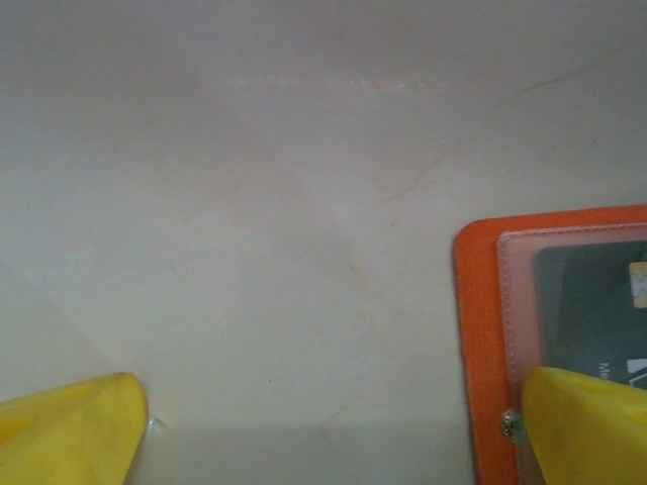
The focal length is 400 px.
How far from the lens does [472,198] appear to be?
0.342 ft

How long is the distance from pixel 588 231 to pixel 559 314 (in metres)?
0.02

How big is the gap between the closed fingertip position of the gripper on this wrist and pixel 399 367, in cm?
1.9

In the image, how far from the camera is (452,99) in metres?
0.11

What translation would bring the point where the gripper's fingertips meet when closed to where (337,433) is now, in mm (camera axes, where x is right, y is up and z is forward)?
(2, -12, 3)

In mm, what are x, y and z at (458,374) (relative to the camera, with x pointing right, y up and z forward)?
(34, -34, 100)

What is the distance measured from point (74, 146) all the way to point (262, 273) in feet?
0.19

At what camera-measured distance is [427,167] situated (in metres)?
0.10

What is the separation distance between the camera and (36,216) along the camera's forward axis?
0.315ft

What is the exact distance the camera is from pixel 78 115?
0.10m

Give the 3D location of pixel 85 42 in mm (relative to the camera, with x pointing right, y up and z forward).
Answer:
(-61, 51, 100)

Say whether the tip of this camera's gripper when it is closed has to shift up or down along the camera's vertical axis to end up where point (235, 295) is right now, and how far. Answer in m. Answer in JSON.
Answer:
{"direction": "up", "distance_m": 0.022}

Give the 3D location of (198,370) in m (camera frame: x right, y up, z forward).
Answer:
(-0.030, -0.031, 0.096)

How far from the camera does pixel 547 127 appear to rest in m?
0.11

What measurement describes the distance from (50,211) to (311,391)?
0.255 ft

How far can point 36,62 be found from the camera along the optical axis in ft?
0.33

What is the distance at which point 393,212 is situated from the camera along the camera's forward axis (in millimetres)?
102

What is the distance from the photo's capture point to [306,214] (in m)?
0.10

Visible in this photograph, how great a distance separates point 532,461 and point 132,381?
9.8 centimetres

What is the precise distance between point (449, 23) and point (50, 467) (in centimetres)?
13.3

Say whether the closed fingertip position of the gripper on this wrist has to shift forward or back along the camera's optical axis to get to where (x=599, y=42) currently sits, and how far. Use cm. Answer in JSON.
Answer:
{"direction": "forward", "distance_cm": 1.7}

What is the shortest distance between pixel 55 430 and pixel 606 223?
0.13 m
